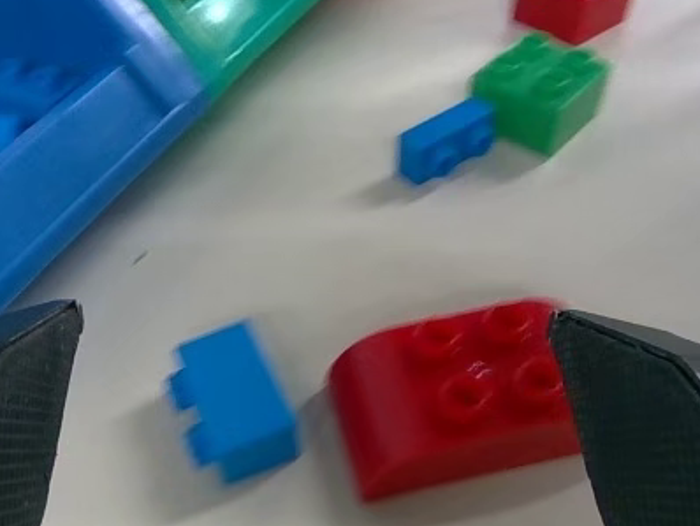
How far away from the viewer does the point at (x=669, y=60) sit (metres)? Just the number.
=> 0.257
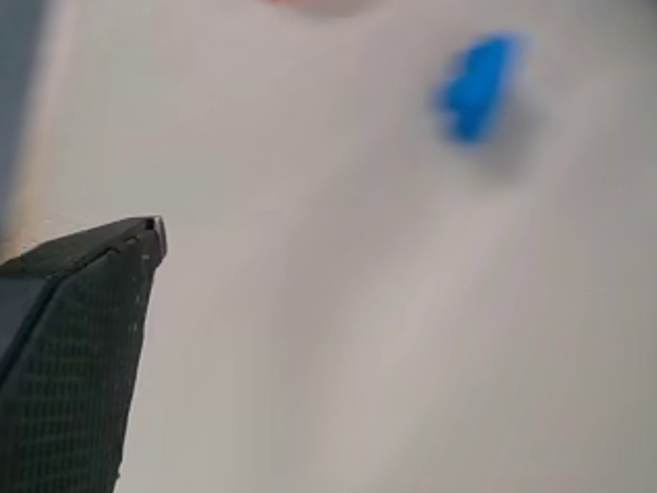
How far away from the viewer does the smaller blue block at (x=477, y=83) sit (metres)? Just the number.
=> 0.213
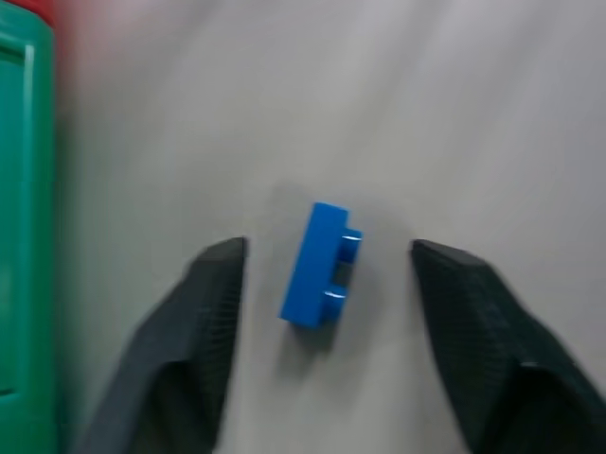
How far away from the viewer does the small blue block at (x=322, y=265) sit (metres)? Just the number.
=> 0.096
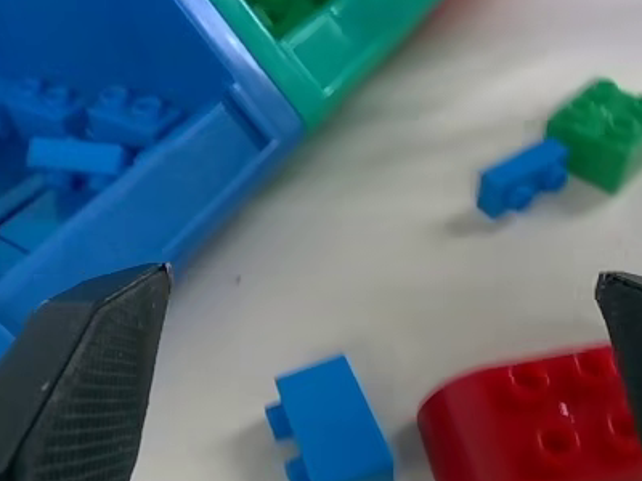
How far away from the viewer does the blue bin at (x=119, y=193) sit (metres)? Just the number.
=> 0.168
